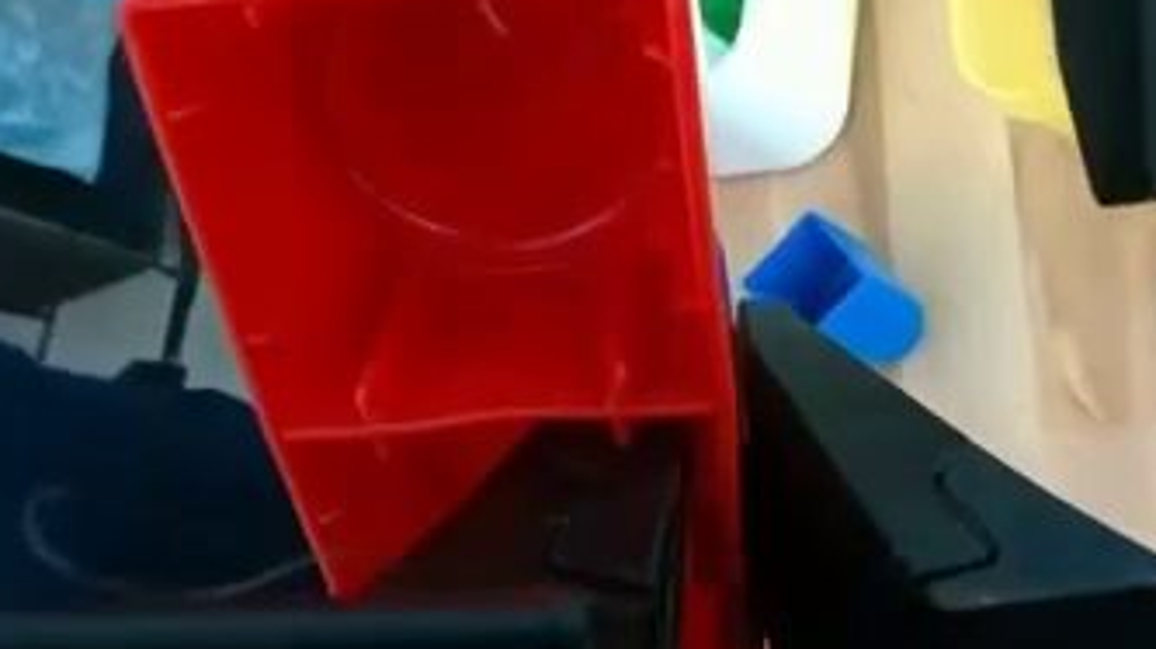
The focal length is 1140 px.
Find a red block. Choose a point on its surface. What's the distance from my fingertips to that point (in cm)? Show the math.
Where the fingertips would meet: at (729, 366), depth ≈ 10.9 cm
Red block: at (411, 43), depth ≈ 6.4 cm
Ahead = object depth - fingertip depth = 6.4 - 10.9 = -4.5 cm
Right of the fingertips ≈ -2.2 cm
Down from the fingertips ≈ -2.6 cm
Straight-line distance = √(ahead² + right² + down²) = √((-4.5)² + (-2.2)² + (-2.6)²) = 5.6 cm
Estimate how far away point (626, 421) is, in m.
0.077
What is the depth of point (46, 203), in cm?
219.3
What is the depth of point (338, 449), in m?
0.072
